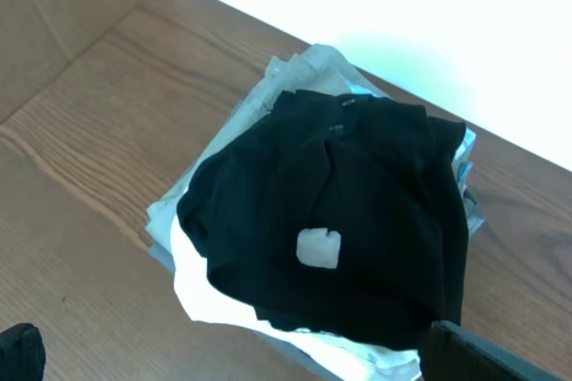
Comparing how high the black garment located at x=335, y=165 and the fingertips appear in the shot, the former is higher.
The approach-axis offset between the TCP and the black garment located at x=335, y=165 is 19.8 cm.
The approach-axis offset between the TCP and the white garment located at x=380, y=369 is 14.4 cm.
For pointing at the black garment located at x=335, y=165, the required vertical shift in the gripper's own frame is down.
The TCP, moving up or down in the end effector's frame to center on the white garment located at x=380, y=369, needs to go 17.5 cm down.
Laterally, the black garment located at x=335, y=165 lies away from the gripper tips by 7.3 cm to the right.
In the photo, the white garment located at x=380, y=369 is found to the right of the gripper.
